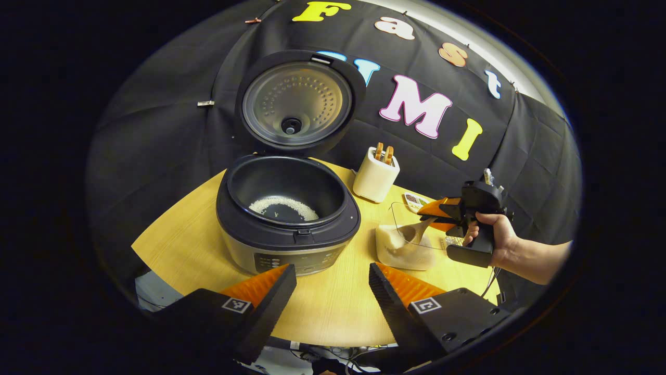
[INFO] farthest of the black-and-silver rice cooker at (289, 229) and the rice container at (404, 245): The rice container.
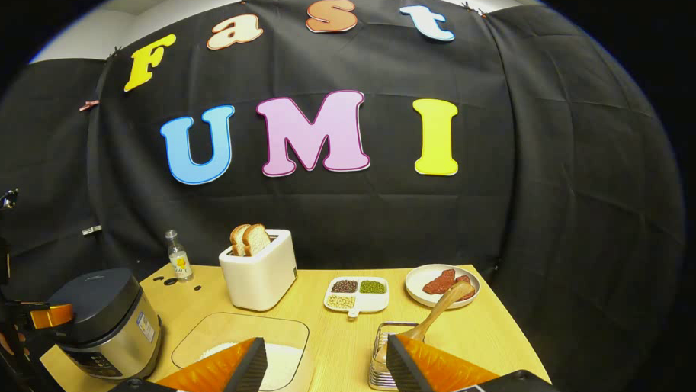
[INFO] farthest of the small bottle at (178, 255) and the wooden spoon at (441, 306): The small bottle.
